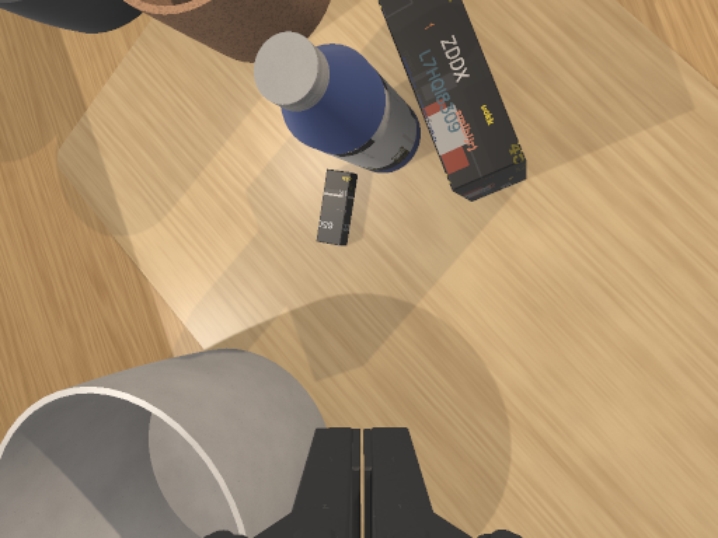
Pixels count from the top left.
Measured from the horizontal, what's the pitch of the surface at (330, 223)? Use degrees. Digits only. 0
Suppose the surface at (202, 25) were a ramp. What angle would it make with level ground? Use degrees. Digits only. 89
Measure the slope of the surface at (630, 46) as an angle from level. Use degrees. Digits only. 0
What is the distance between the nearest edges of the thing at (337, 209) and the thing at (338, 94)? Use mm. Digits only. 7
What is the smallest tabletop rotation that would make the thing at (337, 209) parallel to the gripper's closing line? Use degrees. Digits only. 80
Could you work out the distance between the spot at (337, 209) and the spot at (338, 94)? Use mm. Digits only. 135
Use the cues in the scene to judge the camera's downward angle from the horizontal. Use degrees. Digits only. 71
